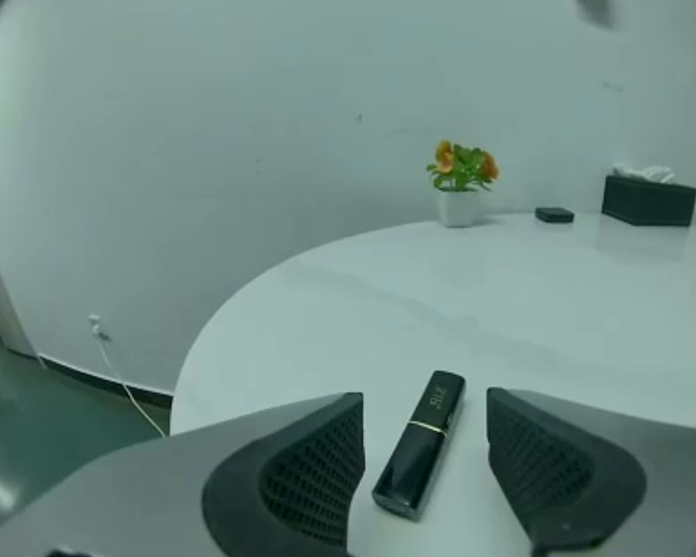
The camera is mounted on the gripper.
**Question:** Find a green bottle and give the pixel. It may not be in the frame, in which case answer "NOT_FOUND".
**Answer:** NOT_FOUND

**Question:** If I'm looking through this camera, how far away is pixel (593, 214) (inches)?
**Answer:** About 18.2in.

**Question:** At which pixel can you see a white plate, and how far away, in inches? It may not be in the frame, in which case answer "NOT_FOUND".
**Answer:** NOT_FOUND

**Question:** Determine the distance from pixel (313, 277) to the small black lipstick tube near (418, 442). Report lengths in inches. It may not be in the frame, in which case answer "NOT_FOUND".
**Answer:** About 10.1in.

